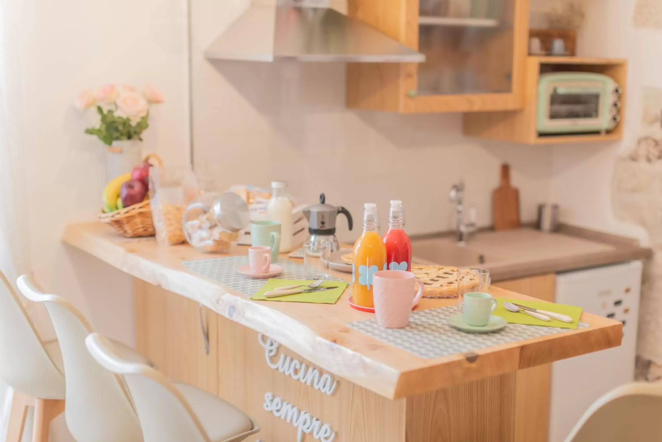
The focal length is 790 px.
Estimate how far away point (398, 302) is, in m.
1.70
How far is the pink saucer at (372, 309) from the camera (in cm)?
184.6
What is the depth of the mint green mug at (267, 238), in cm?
230.7
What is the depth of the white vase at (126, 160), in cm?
275.2
